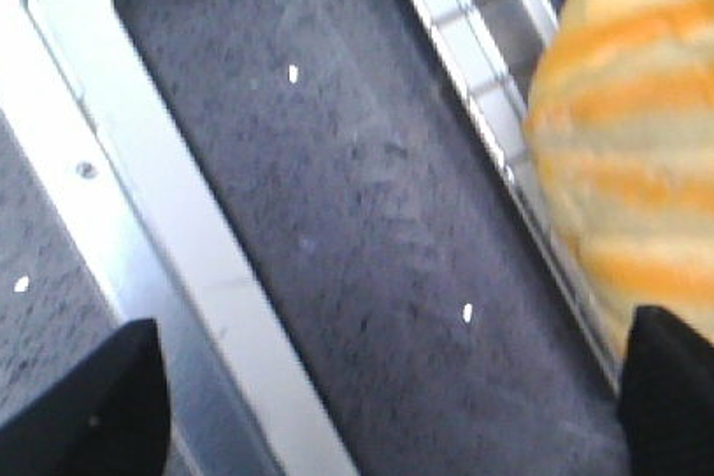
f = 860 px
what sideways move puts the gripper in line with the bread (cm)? right: 6.8 cm
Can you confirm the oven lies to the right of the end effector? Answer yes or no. no
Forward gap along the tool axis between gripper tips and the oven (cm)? 20.1 cm
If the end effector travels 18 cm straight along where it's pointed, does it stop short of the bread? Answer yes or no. no
